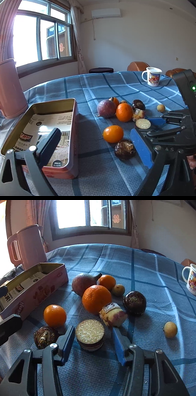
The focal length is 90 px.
Q1. Which sits in front relative to the camera, point (20,304) or the blue checked tablecloth at (144,272)?
[A] the blue checked tablecloth at (144,272)
[B] point (20,304)
A1. B

Q2. Which sits in front relative to the camera, point (158,327) or point (67,336)?
[A] point (67,336)
[B] point (158,327)
A2. A

Q3. Which sits in front relative to the camera, point (19,334) or point (54,299)?
[A] point (54,299)
[B] point (19,334)
A3. B

Q4. Which sits in front relative to the camera, point (72,297) or point (113,354)?
[A] point (113,354)
[B] point (72,297)
A4. A

Q5. Give me the direct distance from point (67,336) to point (72,297).
[A] 9.0 inches
[B] 4.4 inches
A5. B

